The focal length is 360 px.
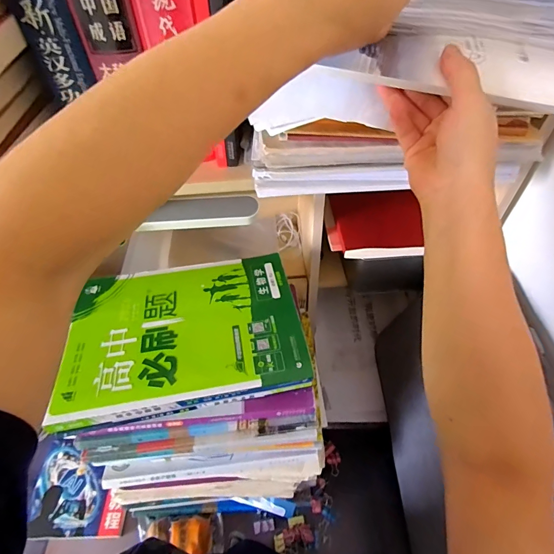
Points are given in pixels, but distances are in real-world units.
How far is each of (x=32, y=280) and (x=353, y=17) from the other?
0.232 m

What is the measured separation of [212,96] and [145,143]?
4.3cm

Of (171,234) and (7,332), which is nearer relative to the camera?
(7,332)

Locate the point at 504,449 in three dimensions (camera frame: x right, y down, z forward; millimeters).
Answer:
(150, 114, 240)

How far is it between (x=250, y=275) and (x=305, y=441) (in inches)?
9.25

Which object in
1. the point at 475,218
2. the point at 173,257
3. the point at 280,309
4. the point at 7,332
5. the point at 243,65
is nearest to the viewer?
the point at 7,332

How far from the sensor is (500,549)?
20.7cm

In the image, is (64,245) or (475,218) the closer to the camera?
(64,245)

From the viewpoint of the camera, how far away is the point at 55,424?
37.0 centimetres

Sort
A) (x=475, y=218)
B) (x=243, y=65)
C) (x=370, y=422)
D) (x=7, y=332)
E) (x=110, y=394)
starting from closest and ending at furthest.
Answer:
(x=7, y=332) → (x=243, y=65) → (x=475, y=218) → (x=110, y=394) → (x=370, y=422)

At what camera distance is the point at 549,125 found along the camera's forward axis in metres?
0.391

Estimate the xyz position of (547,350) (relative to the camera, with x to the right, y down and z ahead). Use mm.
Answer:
(327, 89, 439)

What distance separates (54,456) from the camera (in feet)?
2.128

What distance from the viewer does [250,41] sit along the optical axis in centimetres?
18.8

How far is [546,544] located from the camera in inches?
8.83

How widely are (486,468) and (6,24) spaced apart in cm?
53.9

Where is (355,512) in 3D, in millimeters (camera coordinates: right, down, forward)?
(132, 396, 611)

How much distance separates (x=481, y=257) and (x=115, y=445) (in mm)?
453

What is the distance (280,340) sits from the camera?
433 mm

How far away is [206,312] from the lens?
467 millimetres

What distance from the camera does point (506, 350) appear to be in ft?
0.825

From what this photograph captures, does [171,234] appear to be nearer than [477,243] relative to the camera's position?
No

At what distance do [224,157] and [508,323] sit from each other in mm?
334
